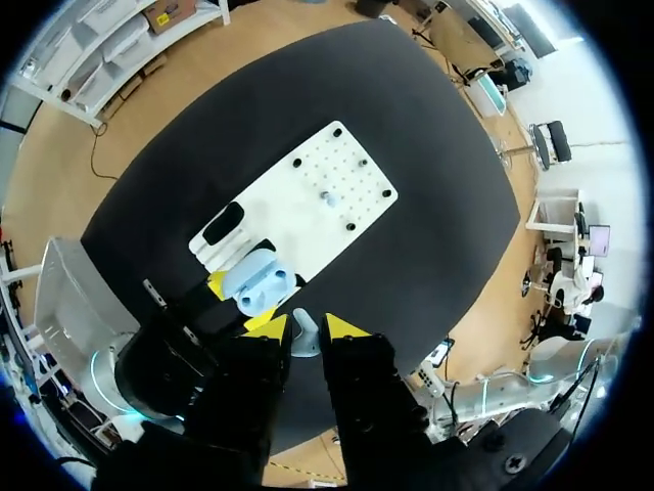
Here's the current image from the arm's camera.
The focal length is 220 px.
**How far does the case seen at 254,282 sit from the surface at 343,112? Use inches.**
about 11.9 in

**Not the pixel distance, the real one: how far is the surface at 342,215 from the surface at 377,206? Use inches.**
about 2.3 in

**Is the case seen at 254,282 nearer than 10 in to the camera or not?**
yep

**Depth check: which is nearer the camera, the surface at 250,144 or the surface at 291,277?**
the surface at 291,277

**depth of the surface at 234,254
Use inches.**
about 11.4 in

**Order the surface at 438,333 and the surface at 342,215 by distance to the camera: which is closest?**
the surface at 342,215

